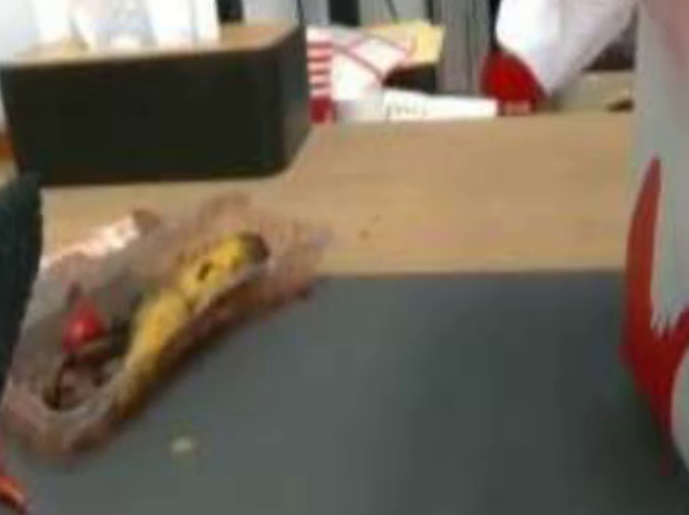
What size is the tissue box along its longest edge? Use a full sentence. A ruler laid along the tissue box would read about 23.8 cm.
